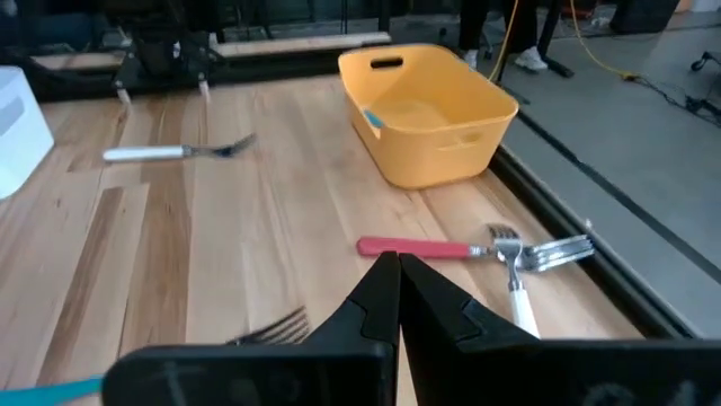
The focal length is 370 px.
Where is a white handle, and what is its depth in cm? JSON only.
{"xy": [171, 151], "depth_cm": 41.4}
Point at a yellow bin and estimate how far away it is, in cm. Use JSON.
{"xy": [432, 114], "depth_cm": 49.5}
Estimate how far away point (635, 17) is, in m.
3.422
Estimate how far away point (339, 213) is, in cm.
35.6
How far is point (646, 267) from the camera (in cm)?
143.1
